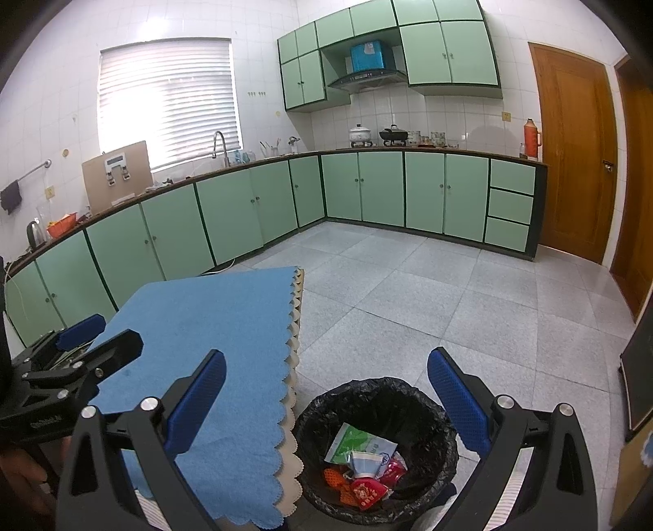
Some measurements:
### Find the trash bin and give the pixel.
[445, 445]

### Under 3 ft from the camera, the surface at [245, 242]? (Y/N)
N

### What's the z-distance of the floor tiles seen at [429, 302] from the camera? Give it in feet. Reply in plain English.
That's 4.2 ft.

